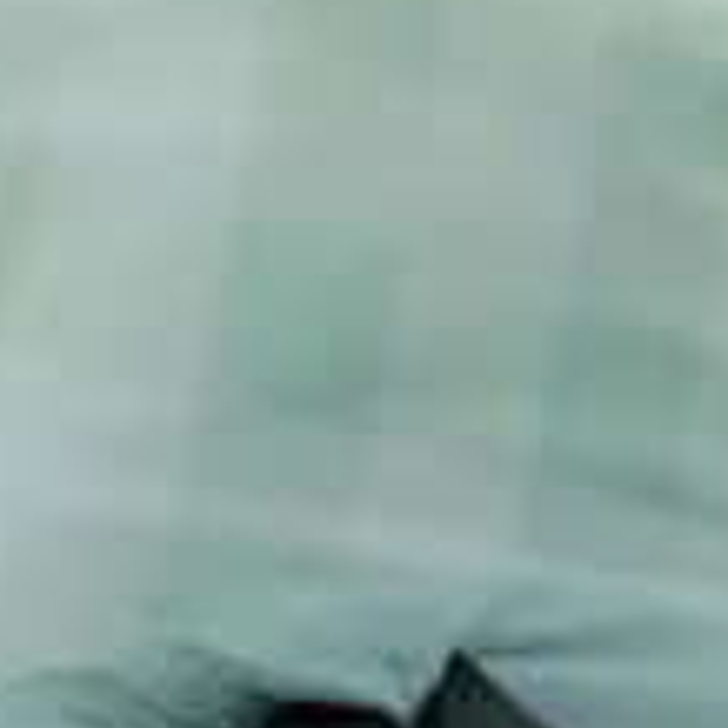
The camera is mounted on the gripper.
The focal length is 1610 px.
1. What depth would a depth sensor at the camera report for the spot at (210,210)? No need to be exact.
Approx. 334 millimetres.
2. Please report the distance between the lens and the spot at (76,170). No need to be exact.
Approx. 325 millimetres.
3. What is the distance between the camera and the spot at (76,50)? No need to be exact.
Approx. 328 millimetres.
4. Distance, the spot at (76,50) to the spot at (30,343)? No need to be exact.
Approx. 60 millimetres.
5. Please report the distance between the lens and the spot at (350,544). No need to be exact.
Approx. 331 millimetres.
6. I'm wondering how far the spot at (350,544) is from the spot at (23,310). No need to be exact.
Approx. 81 millimetres.
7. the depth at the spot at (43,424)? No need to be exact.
Approx. 316 millimetres.
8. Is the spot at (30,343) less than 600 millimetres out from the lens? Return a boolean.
True
